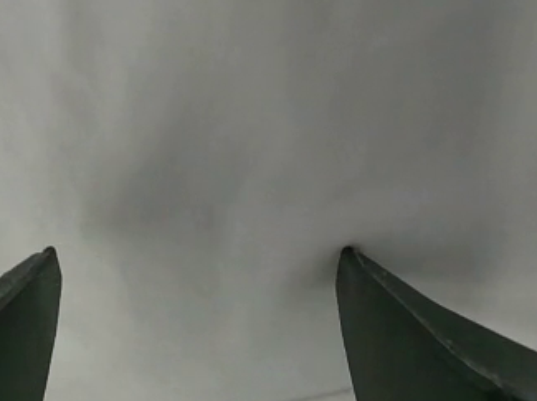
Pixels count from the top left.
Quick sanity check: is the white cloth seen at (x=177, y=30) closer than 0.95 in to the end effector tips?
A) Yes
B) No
B
